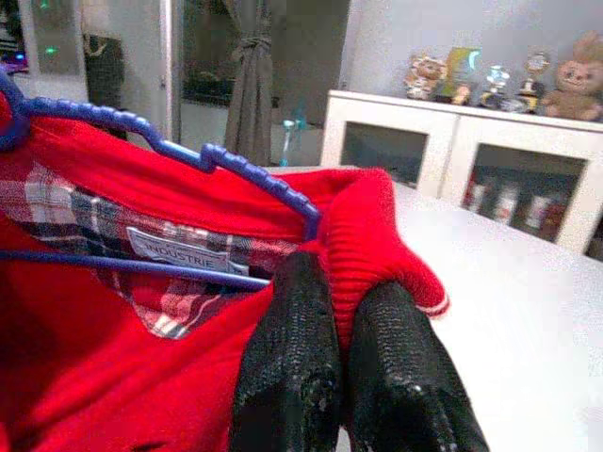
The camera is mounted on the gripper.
Compute the depth of the spot at (x=40, y=175) in camera coordinates.
approximately 18 cm

Compute the depth of the spot at (x=260, y=338) in camera coordinates.
approximately 7 cm

what is distance of the spot at (x=415, y=74) to the camera
approximately 127 cm

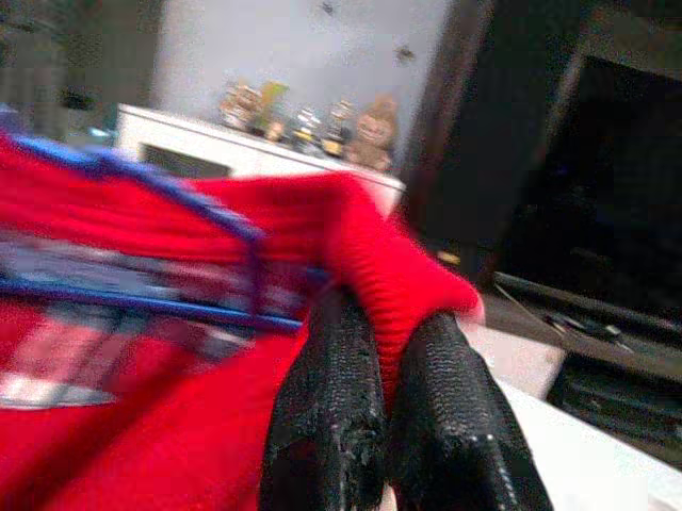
Compute the depth of the spot at (x=129, y=340) in camera coordinates.
approximately 16 cm

Compute the depth of the spot at (x=25, y=203) in camera coordinates.
approximately 15 cm

what is distance of the spot at (x=427, y=418) to the camera
approximately 6 cm

